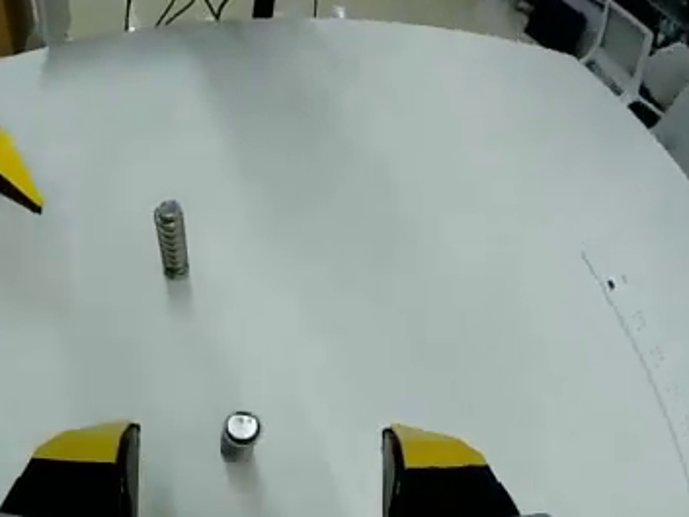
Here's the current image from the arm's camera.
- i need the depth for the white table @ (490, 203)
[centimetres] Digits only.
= 36.5
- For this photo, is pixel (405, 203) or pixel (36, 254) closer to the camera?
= pixel (36, 254)
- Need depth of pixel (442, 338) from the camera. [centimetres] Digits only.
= 26.6
